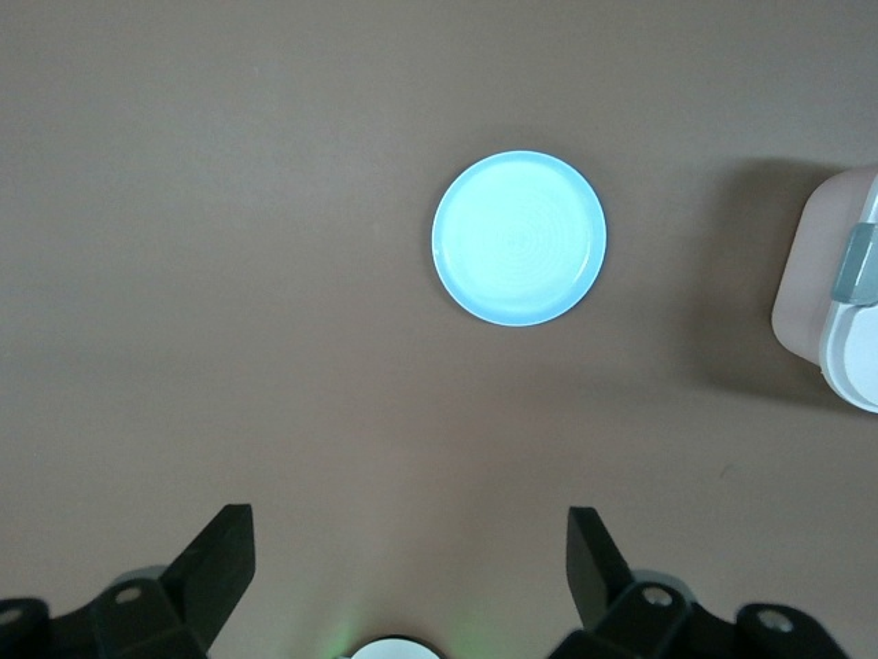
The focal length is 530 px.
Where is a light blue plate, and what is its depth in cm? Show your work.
Position in the image: (519, 225)
Edge pixels: (519, 151), (519, 326)
Span in pixels = 326 - 151 = 175 px
True span ≈ 18.6 cm
Depth = focal length × true span / span in pixels = 530 × 18.6 / 175 = 56.3 cm
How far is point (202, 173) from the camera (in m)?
0.596
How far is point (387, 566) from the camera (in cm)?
68.4
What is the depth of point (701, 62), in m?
0.540
